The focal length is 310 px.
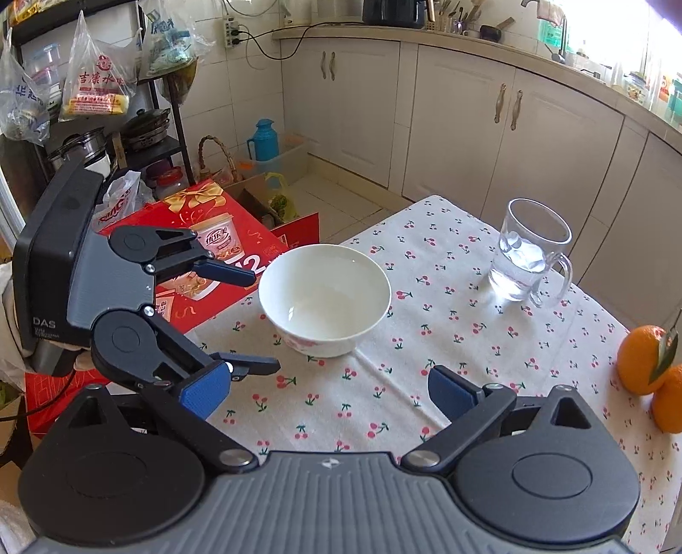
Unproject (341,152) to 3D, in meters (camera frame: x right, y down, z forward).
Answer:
(0.055, -0.694, 1.469)

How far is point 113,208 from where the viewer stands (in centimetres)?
81.1

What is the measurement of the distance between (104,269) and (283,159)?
1.443 m

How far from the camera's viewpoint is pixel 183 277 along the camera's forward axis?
0.385 m

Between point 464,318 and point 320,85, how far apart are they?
1.433m

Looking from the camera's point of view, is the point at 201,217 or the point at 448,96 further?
the point at 448,96

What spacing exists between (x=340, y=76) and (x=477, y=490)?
151.4 centimetres

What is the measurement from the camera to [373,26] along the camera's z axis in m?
0.907

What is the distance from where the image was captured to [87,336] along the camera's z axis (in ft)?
0.458

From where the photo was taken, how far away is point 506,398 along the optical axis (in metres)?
0.083

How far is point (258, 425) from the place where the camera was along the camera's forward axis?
235mm

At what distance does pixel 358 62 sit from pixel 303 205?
72.6 centimetres

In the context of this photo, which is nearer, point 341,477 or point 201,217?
point 341,477

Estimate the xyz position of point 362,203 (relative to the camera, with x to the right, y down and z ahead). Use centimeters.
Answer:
(15.7, -42.6, 147.6)

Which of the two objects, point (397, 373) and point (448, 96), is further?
point (448, 96)

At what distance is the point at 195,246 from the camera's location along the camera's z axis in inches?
9.85

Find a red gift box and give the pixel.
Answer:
(204, 238)

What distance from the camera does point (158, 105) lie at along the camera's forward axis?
3.616ft
